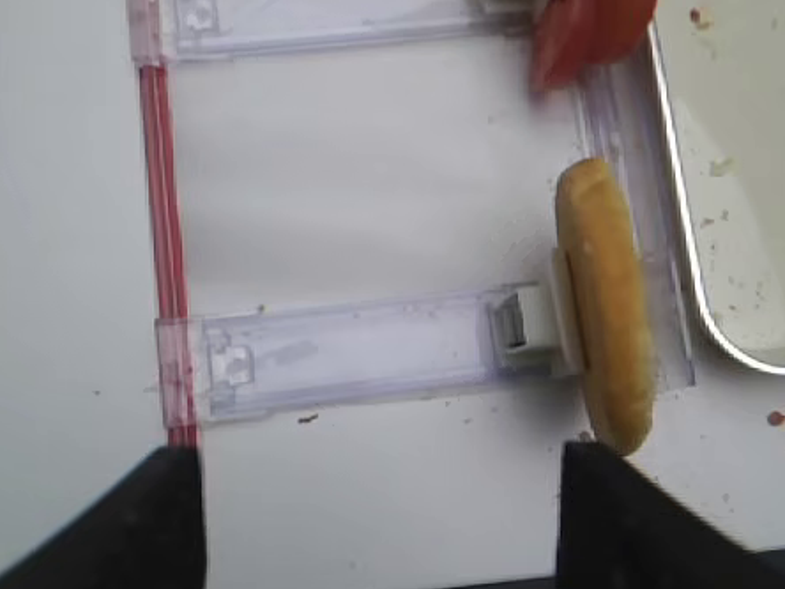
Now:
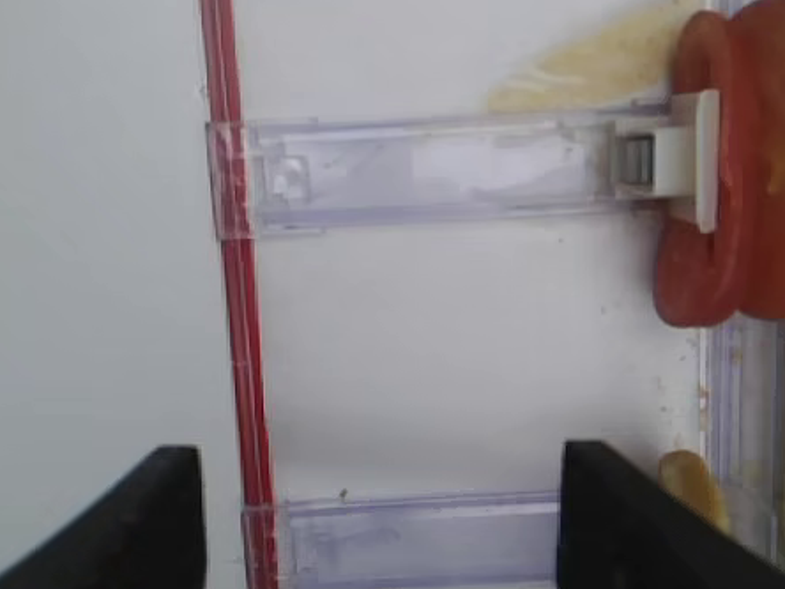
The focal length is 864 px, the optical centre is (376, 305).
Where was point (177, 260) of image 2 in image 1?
[98, 89]
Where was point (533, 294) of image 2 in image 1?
[426, 106]
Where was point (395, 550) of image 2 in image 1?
[314, 365]
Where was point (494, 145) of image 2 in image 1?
out of view
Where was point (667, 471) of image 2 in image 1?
[558, 187]
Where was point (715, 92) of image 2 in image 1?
out of view
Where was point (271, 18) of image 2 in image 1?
out of view
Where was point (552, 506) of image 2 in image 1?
[467, 308]
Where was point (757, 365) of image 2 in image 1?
[635, 155]
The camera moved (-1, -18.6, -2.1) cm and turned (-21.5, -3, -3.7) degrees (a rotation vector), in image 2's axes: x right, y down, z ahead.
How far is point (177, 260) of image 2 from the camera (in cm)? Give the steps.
Match in image 1: (98, 89)
Lens distortion: small
Corrected for the turn = (98, 89) rotated by (21.5, 3, 3.7) degrees = (128, -325)
Disparity in y = -325 − 260 = -585 px
Pixels from centre = -325 − 305 = -630 px
Depth = (focal length × move down − pixels from centre × move ahead) / disparity = (864 × (-18.6) − (-630) × (-2.1)) / (-585) = (-16070.4 − 1323) / (-585) = -17393.4 / (-585) = 29.7 cm
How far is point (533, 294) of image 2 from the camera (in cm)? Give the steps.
Match in image 1: (426, 106)
Lens distortion: small
Corrected for the turn = (426, 106) rotated by (21.5, 3, 3.7) degrees = (512, -284)
Disparity in y = -284 − 294 = -578 px
Pixels from centre = -284 − 305 = -589 px
Depth = (focal length × move down − pixels from centre × move ahead) / disparity = (864 × (-18.6) − (-589) × (-2.1)) / (-578) = (-16070.4 − 1236.9) / (-578) = -17307.3 / (-578) = 29.9 cm
